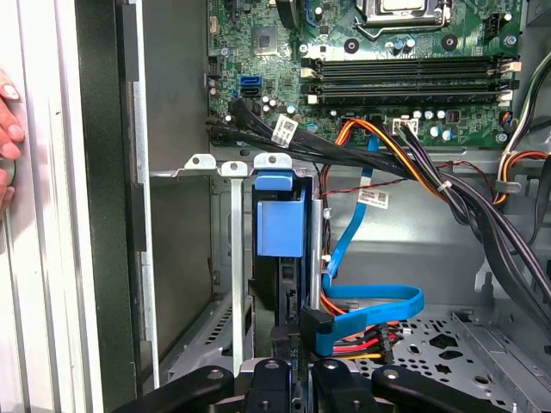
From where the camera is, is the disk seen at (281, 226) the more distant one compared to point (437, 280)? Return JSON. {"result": false}
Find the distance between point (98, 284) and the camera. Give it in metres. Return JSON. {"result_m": 0.158}
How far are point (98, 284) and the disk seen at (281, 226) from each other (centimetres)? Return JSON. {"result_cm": 8.9}
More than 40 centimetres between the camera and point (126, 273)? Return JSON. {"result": false}
